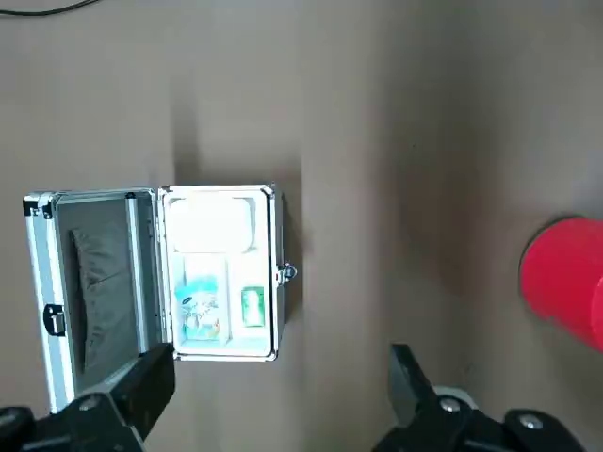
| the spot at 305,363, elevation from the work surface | 0.0cm. |
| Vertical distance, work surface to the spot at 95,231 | 19.7cm. |
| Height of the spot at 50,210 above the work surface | 27.6cm. |
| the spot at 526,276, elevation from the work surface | 2.0cm. |
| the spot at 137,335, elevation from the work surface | 13.4cm. |
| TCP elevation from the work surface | 46.2cm. |
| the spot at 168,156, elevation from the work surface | 0.0cm. |
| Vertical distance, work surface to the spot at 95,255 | 20.1cm. |
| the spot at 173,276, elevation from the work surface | 10.0cm. |
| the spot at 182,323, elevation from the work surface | 9.8cm. |
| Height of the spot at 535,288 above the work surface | 4.8cm. |
